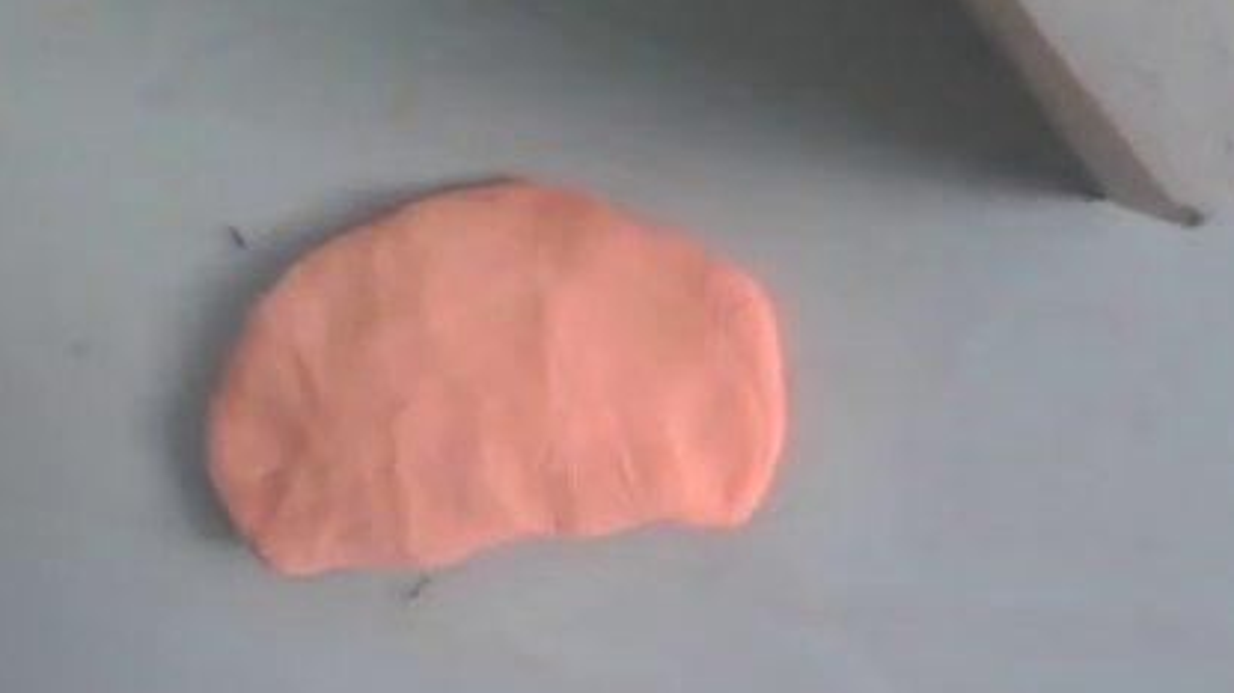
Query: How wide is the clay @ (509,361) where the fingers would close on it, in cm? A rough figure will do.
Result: 4 centimetres
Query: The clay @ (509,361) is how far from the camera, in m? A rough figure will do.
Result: 0.18 metres
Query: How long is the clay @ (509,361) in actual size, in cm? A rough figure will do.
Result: 8 centimetres
